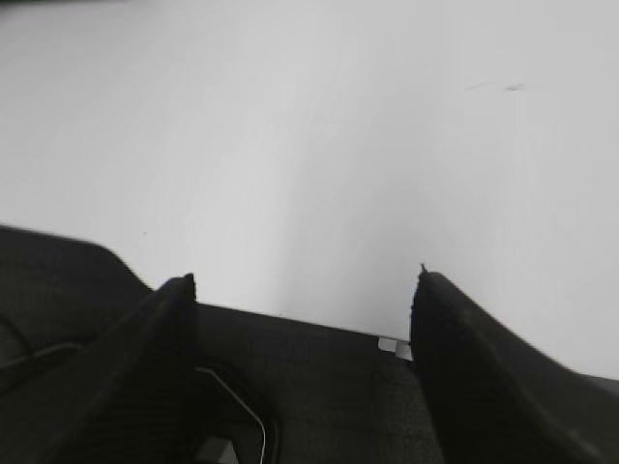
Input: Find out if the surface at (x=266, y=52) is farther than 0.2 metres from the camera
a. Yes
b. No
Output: a
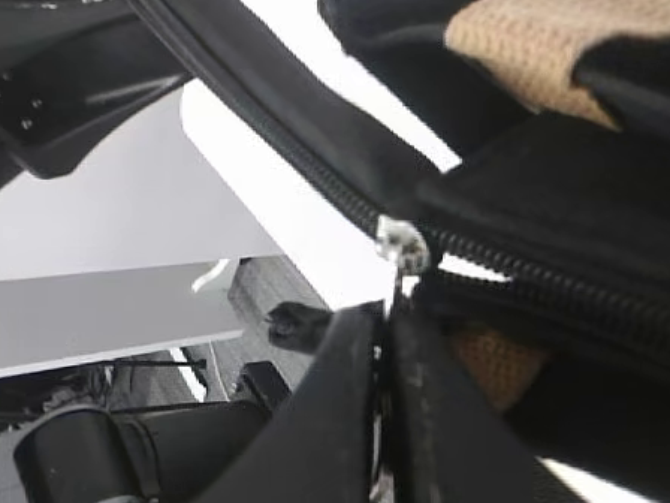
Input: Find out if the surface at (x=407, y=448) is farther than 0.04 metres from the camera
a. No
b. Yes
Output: b
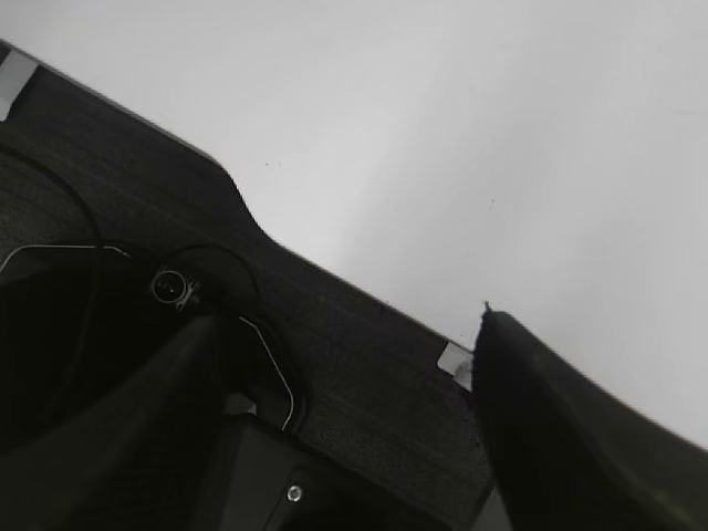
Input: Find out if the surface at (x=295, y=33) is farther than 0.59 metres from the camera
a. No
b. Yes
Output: a
